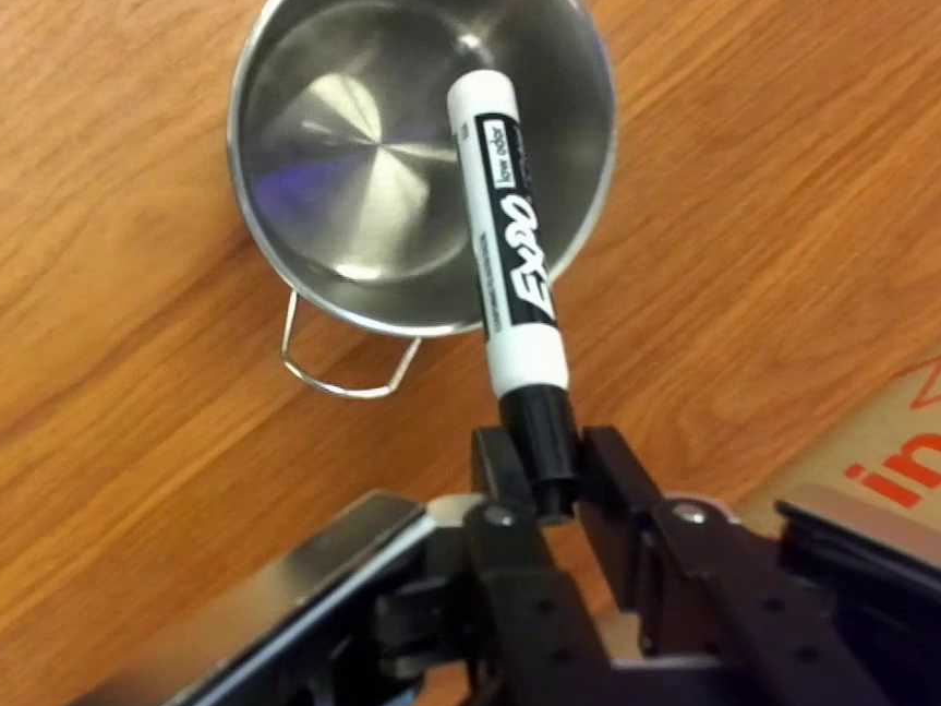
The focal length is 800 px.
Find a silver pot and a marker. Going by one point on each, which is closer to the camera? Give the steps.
Silver pot: pixel (353, 59), depth ~ 23.7 cm
Marker: pixel (528, 362), depth ~ 17.2 cm
Comparison: 17.2 < 23.7
Closer: marker
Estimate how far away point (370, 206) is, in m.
0.25
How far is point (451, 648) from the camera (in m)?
0.12
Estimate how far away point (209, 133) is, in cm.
23.5
